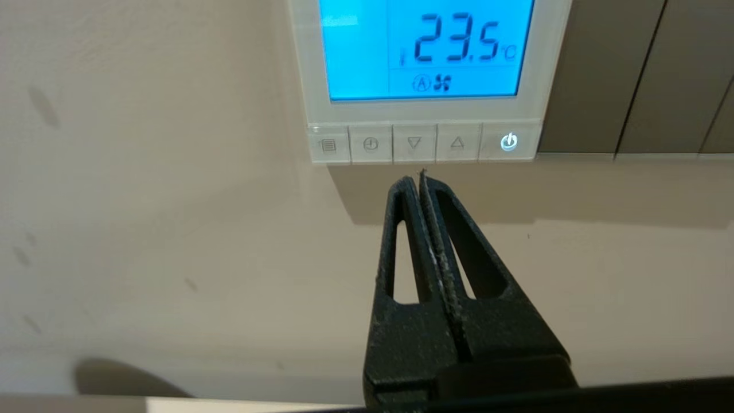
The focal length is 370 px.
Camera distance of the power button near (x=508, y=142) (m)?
From where the picture was taken, the power button near (x=508, y=142) is about 0.132 m away.
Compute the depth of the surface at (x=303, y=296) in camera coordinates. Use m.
In this image, the depth of the surface at (x=303, y=296) is roughly 0.212 m.
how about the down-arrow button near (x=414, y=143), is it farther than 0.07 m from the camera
yes
